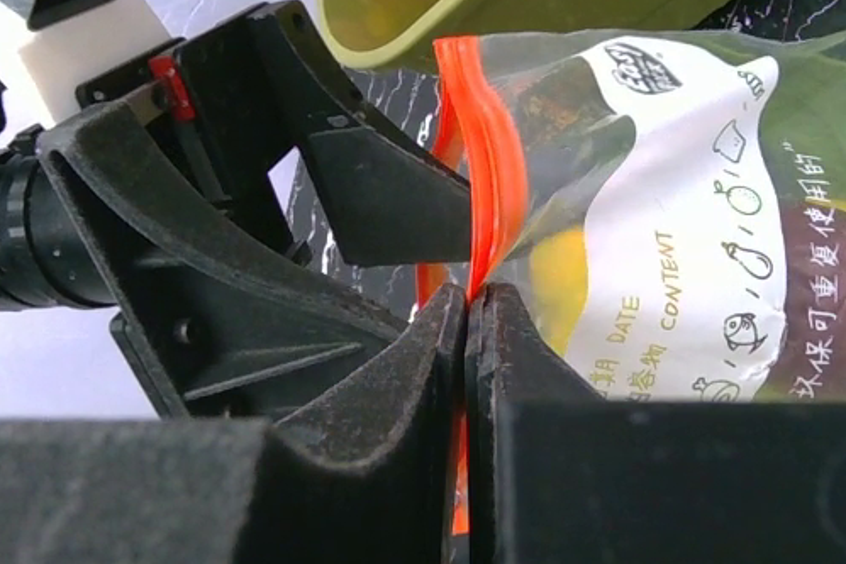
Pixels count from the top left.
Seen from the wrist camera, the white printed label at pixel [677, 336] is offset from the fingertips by 46 millimetres to the right.
